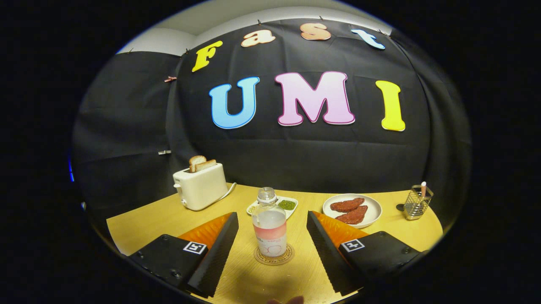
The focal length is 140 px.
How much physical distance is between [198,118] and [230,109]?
0.27 metres

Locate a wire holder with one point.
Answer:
(416, 202)

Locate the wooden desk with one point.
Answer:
(148, 224)

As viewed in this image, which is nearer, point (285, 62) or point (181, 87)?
point (285, 62)

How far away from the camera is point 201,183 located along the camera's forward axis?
17.51 inches

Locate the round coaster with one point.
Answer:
[274, 261]

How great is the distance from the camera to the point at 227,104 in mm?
677

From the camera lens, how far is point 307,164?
2.004 feet

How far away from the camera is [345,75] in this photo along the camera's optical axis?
0.48 meters

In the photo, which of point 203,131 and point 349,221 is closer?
point 349,221

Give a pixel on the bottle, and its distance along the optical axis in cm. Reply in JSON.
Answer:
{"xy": [269, 225], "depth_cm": 17.2}

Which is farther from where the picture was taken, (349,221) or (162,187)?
(162,187)

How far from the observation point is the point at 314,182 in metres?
0.62

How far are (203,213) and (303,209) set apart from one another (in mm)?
357

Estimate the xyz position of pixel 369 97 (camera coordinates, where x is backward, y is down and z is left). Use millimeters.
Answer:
(-467, -314, -433)

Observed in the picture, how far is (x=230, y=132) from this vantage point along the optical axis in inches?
27.55

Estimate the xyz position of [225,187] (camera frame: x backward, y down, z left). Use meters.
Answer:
(-0.572, 0.150, 0.215)

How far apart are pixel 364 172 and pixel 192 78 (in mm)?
1294

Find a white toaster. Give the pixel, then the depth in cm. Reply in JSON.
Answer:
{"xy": [201, 185], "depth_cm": 44.5}

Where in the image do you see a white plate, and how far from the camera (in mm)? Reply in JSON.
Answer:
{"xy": [372, 210], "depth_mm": 338}

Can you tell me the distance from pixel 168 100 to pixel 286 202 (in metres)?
1.21

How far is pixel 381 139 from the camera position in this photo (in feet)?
1.59

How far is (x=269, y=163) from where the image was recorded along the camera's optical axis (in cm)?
66.5
